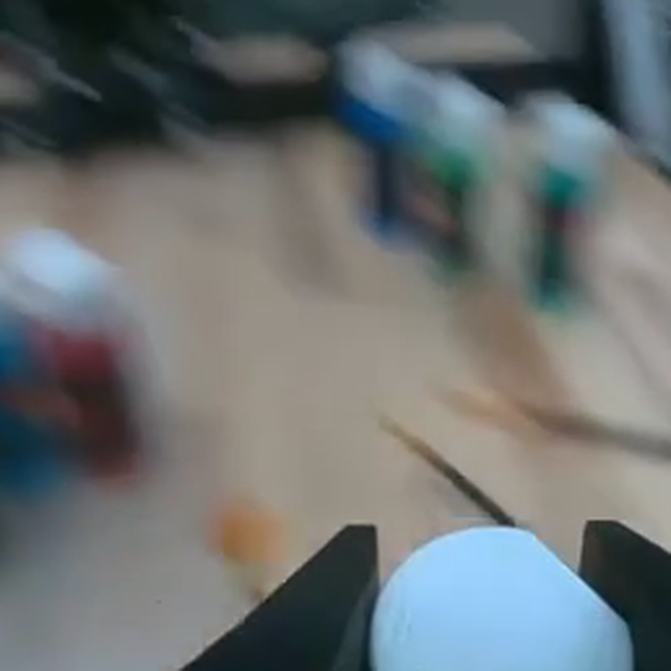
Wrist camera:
[request] What gripper opening do I need for the bottle at <79, 326>? Report lengths in m.
[reply] 0.030 meters
[request] What would a ruler say the bottle at <79, 326> is, lengthwise? Report lengths in m.
[reply] 0.104 meters
[request] Which of these two is further from the camera: the bottle at <79, 326>, the white cap at <500, 643>?
[reply] The bottle
